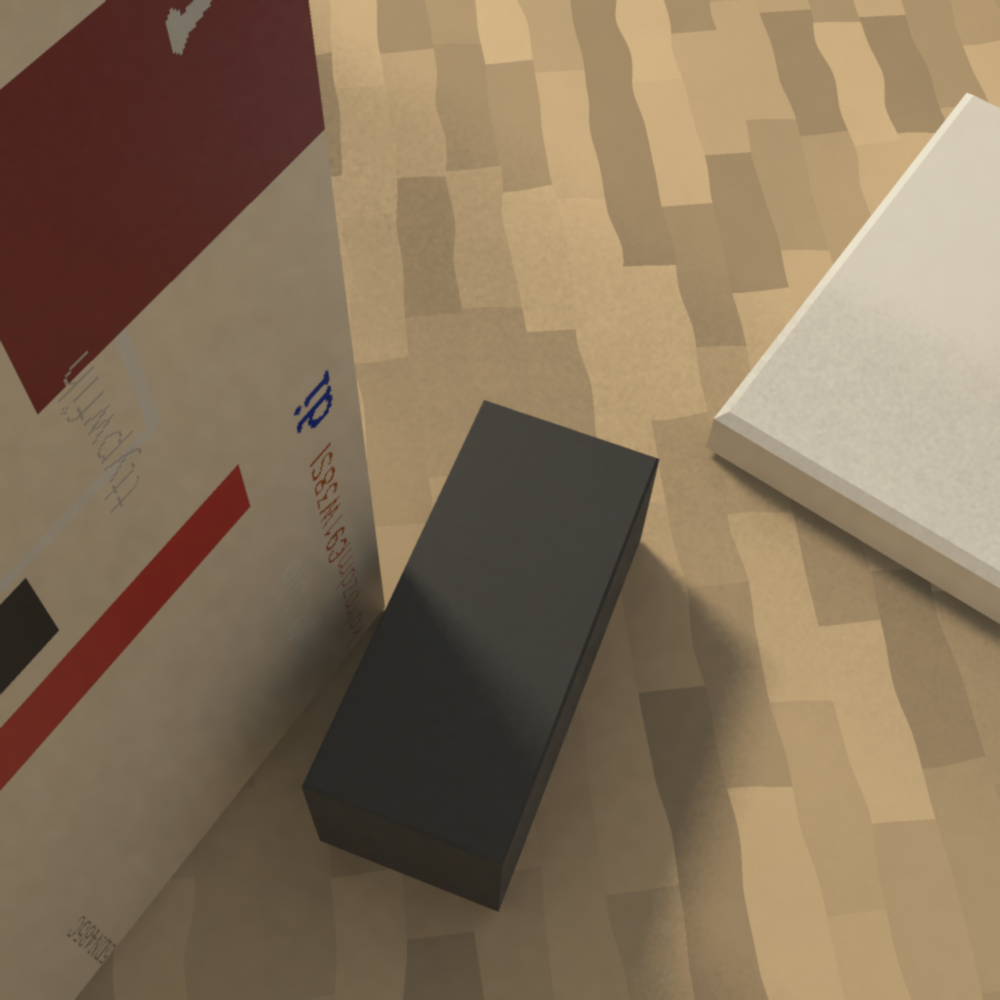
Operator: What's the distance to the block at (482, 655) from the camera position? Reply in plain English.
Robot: It's 9.1 inches away.
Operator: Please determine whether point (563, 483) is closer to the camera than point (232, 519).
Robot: nope
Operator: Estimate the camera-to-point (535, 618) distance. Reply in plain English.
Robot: The camera is 9.2 inches from point (535, 618).
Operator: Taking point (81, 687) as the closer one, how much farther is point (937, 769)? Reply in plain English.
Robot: Point (937, 769) sits 3.2 inches further back.
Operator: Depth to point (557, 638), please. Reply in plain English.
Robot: 9.2 inches or so.
